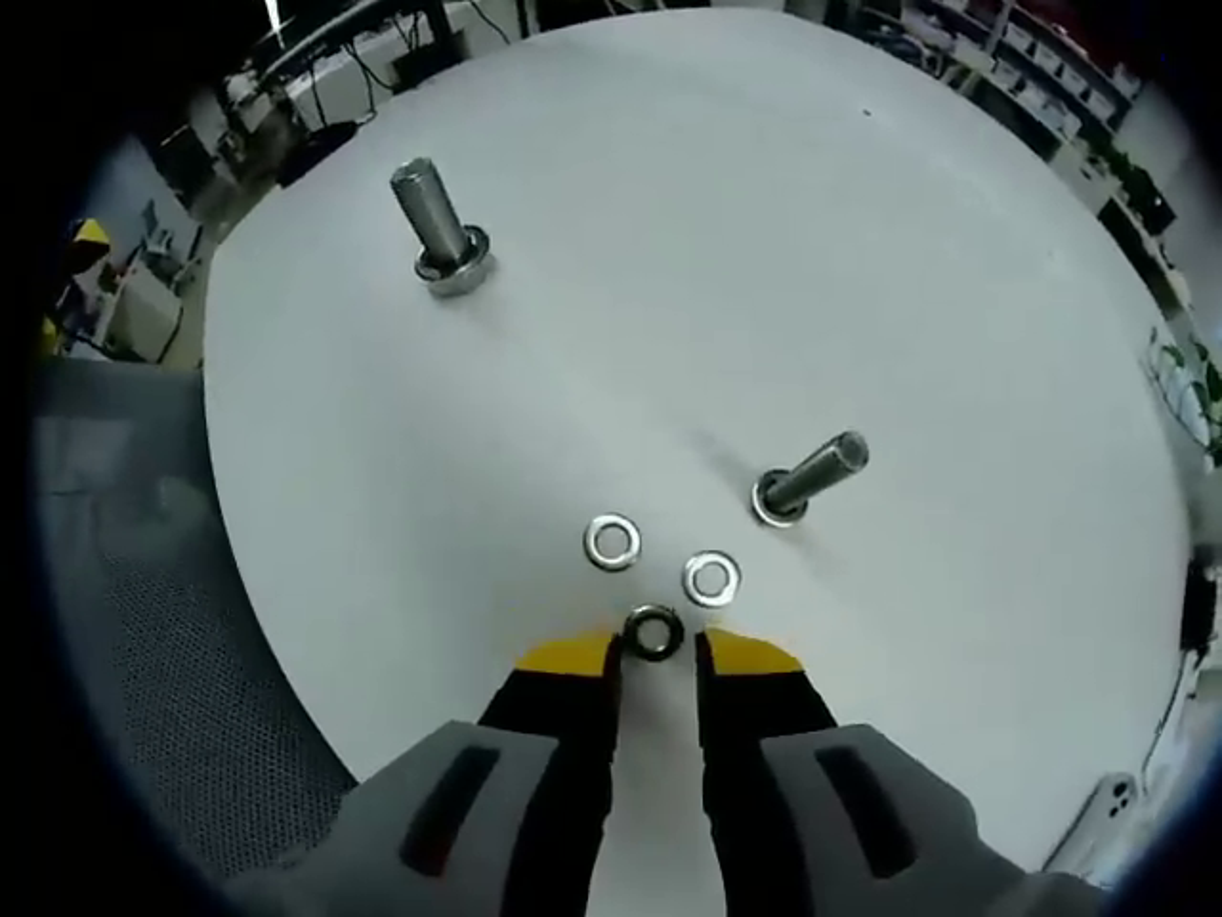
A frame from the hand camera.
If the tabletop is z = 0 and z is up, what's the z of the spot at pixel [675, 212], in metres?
0.000
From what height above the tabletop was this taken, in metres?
0.136
